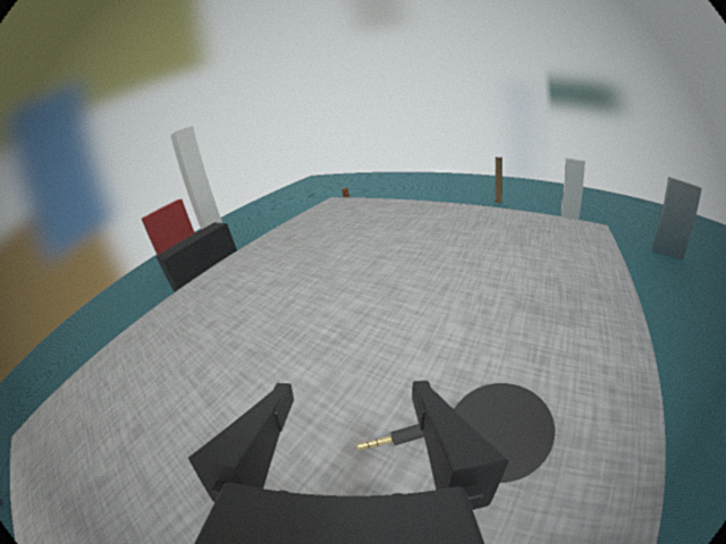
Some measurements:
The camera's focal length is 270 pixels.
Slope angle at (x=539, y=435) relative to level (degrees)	0
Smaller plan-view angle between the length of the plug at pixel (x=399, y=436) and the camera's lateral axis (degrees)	11
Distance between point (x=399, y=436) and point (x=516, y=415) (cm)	10
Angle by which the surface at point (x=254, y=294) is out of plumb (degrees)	90
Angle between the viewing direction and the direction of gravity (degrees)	59
